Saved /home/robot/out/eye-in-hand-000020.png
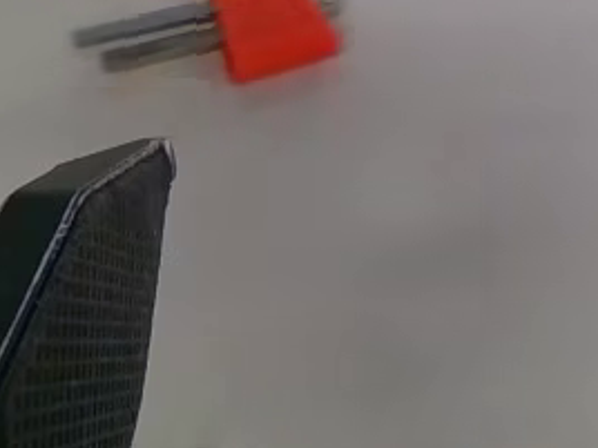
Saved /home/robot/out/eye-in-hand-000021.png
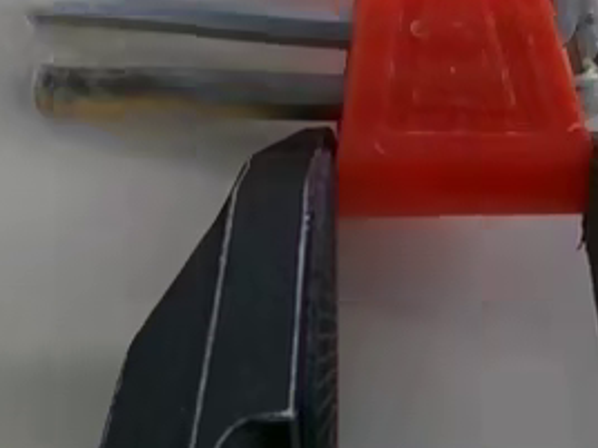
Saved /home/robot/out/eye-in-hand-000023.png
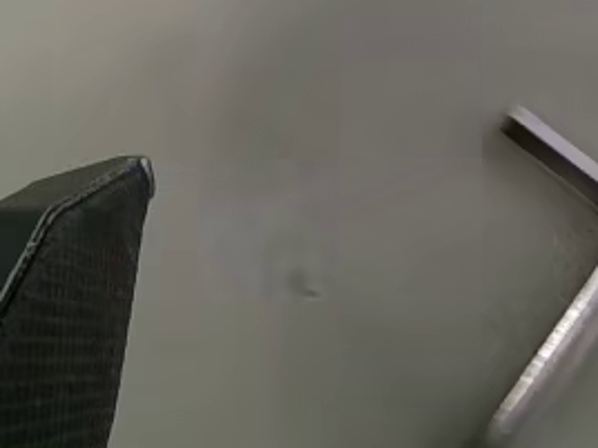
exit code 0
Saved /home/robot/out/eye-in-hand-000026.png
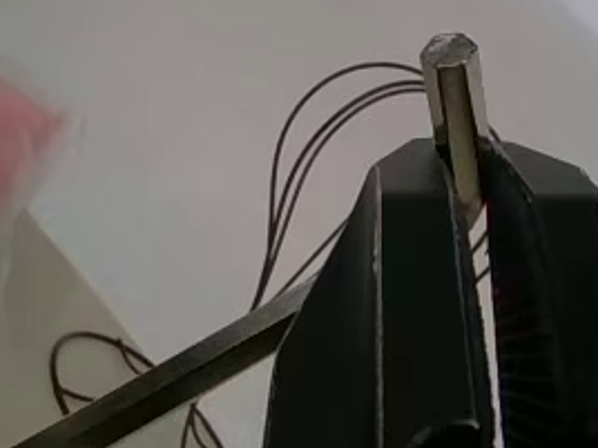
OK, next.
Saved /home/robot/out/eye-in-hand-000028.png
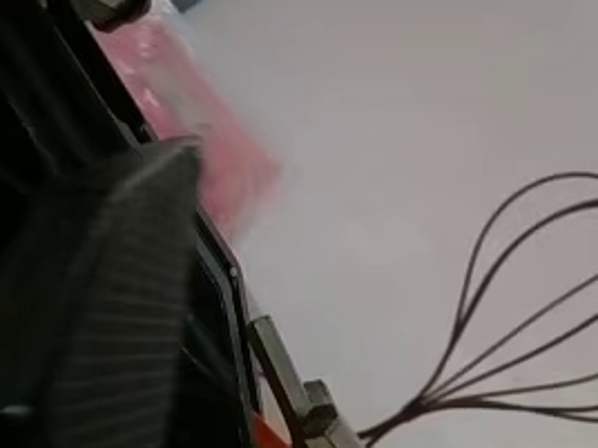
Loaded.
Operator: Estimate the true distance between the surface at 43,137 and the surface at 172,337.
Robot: Approximately 35 mm
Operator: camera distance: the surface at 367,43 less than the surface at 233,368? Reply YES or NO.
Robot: NO
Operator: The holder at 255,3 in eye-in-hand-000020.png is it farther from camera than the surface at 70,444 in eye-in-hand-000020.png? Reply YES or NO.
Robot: YES
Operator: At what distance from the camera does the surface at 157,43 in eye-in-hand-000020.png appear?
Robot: Approximately 218 mm
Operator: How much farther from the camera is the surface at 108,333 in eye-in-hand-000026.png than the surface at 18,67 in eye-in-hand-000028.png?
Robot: 503 mm
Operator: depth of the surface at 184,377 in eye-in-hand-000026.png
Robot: Approximately 116 mm
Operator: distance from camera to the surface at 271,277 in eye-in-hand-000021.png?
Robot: Approximately 69 mm
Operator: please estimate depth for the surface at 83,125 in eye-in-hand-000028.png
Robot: Approximately 115 mm
